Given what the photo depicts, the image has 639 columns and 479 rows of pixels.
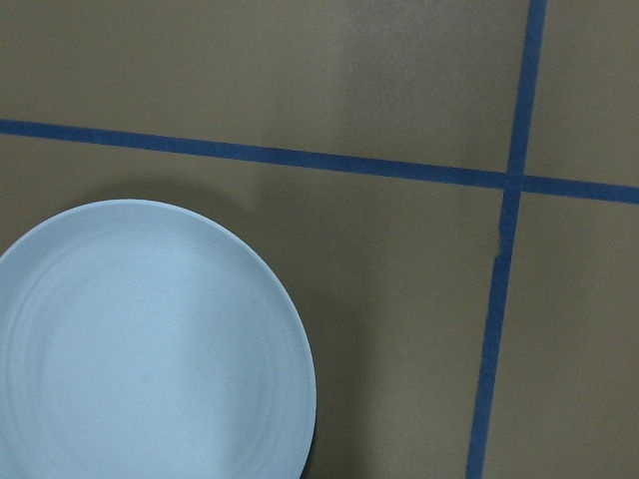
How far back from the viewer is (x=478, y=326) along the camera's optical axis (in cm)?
27.9

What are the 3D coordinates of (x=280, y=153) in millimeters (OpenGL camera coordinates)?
(-26, 54, -291)

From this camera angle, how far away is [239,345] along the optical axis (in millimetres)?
287

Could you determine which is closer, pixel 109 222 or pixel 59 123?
pixel 109 222

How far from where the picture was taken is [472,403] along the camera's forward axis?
279mm

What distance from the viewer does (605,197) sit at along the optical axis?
272 millimetres

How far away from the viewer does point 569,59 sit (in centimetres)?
27.4

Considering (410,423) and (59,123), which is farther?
(59,123)

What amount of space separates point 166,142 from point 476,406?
25.5 cm

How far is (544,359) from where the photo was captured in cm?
27.6

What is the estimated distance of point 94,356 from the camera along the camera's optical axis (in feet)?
0.971

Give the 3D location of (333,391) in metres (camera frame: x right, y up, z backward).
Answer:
(0.008, -0.096, -0.288)

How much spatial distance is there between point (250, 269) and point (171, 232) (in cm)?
5.5

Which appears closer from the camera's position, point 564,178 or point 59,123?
point 564,178

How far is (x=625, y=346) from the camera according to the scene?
272 mm

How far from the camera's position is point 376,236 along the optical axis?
0.286 meters

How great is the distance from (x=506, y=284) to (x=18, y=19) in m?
0.362

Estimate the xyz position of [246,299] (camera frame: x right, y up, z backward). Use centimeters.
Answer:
(-4.6, -3.8, -28.3)

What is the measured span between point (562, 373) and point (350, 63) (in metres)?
0.228

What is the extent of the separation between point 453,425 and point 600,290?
0.119 metres

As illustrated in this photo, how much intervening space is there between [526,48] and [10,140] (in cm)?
33.6
